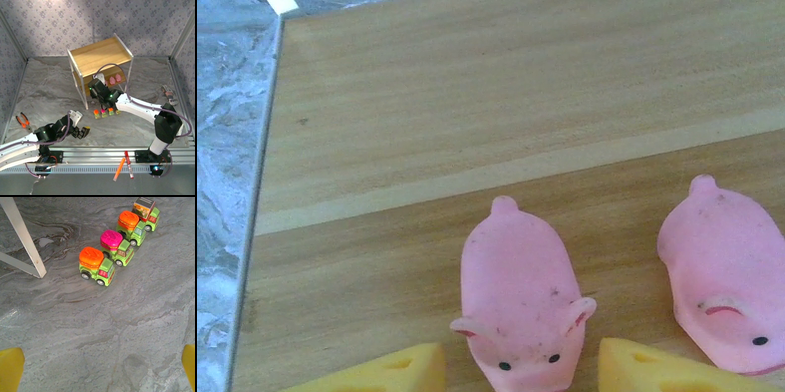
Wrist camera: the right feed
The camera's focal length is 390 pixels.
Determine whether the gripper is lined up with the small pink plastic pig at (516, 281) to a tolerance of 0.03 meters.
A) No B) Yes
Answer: B)
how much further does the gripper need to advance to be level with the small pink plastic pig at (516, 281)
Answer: 0.007 meters.
